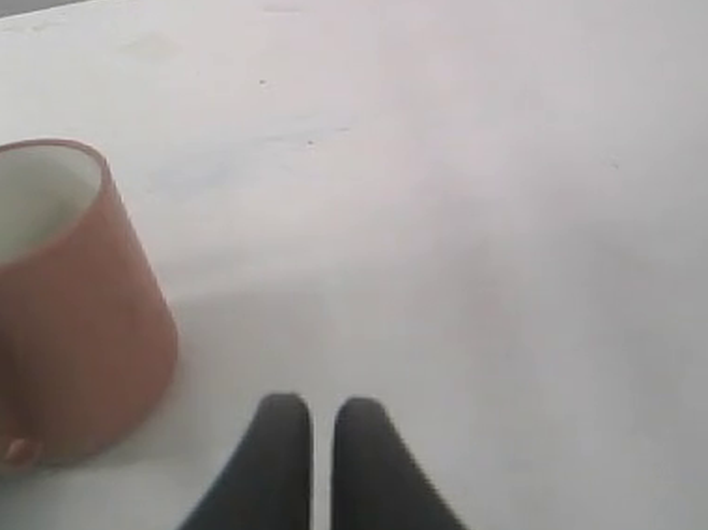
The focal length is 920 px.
<question>Out of the surface at (38, 125) and the surface at (27, 385), which is closer in?
a: the surface at (38, 125)
b: the surface at (27, 385)</question>
<answer>b</answer>
<question>Out of the surface at (200, 478) and the surface at (277, 314), which is closer in?
a: the surface at (200, 478)
b: the surface at (277, 314)</question>
<answer>a</answer>
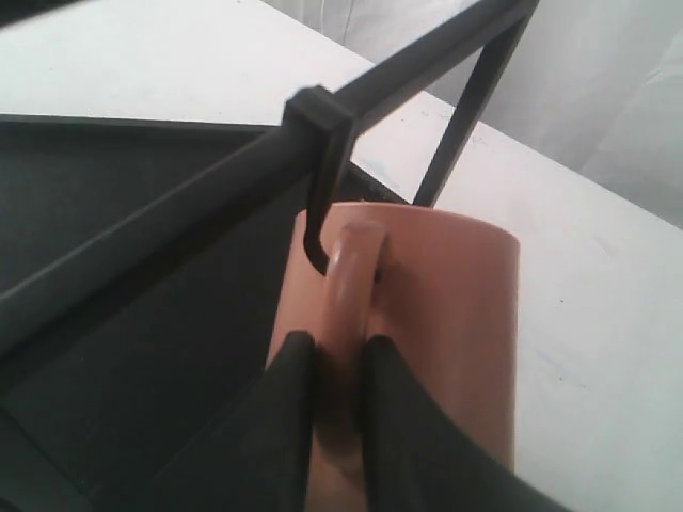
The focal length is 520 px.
<question>Out of the surface at (375, 34) and the surface at (592, 301), which is closer in?
a: the surface at (592, 301)
b: the surface at (375, 34)</question>
<answer>a</answer>
<question>Out of the surface at (42, 45) and the surface at (617, 354), which is closer in?
a: the surface at (617, 354)
b: the surface at (42, 45)</question>
<answer>a</answer>
